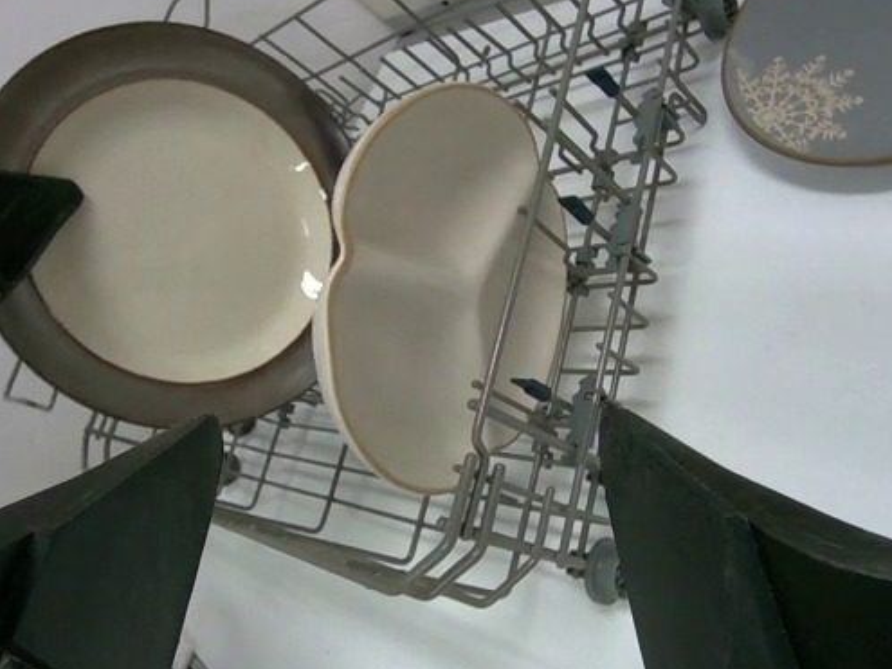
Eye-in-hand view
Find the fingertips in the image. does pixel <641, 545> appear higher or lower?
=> lower
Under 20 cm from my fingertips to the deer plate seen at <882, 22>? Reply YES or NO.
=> NO
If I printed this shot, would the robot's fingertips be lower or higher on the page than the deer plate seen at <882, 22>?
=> lower
